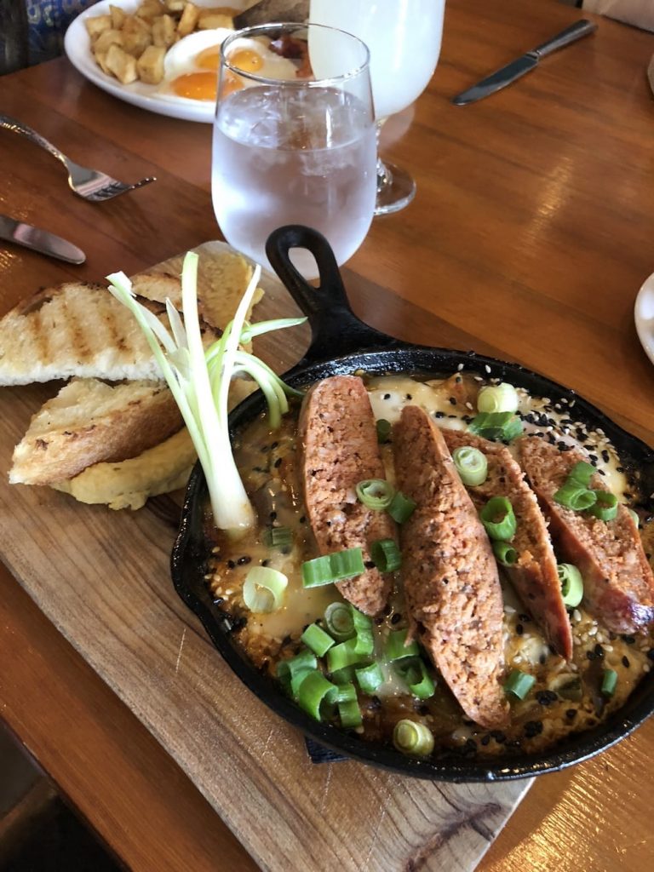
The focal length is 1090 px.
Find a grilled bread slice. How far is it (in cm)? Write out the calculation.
Position in the image: (93, 429)
Opposite edges: (14, 459), (171, 398)
Apparent size = √((171 − 14)² + (459 − 398)²) = 168 px
True size ≈ 7.0 cm
Depth = focal length × true size ÷ apparent size = 1090 × 7.0 ÷ 168 = 45.4 cm
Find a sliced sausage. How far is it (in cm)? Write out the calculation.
Position in the image: (450, 570)
Opposite edges: (409, 405), (487, 727)
Apparent size = √((487 − 409)² + (727 − 405)²) = 331 px
True size ≈ 11.5 cm
Depth = focal length × true size ÷ apparent size = 1090 × 11.5 ÷ 331 = 37.9 cm
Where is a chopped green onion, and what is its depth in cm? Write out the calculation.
Position in the image: (332, 568)
Opposite edges: (301, 577), (363, 557)
Apparent size = √((363 − 301)² + (577 − 557)²) = 65 px
True size ≈ 2.3 cm
Depth = focal length × true size ÷ apparent size = 1090 × 2.3 ÷ 65 = 38.6 cm
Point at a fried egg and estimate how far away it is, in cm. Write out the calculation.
Position in the image: (205, 65)
Opposite edges: (165, 70), (290, 61)
Apparent size = √((290 − 165)² + (70 − 61)²) = 125 px
True size ≈ 7.7 cm
Depth = focal length × true size ÷ apparent size = 1090 × 7.7 ÷ 125 = 67.1 cm
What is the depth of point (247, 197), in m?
0.507
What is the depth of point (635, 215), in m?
0.616
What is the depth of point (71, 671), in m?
0.416
